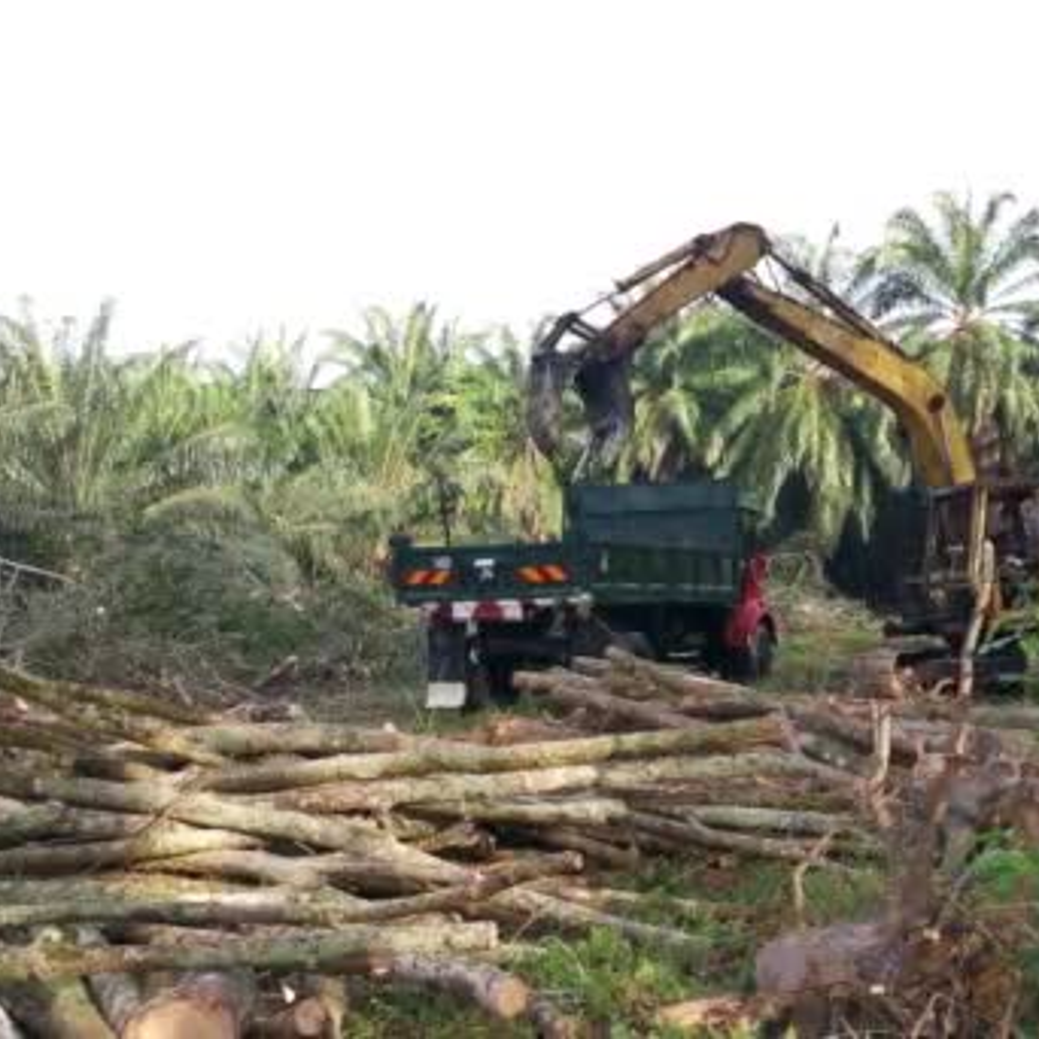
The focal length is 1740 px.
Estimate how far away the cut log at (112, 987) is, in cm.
545.3
